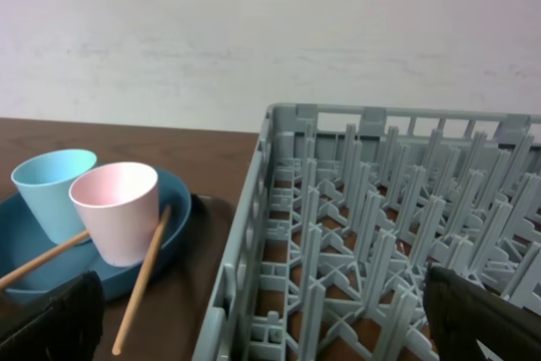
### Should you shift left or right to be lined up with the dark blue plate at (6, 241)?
Left.

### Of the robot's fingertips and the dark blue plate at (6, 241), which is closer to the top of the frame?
The dark blue plate at (6, 241).

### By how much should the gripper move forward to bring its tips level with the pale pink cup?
22.1 centimeters.

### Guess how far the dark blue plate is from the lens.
32.1 centimeters.

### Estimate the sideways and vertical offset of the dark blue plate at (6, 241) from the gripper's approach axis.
25.1 centimeters left / 11.9 centimeters down.

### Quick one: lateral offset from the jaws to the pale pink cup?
14.6 centimeters left.

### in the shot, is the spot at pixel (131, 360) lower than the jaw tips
Yes.

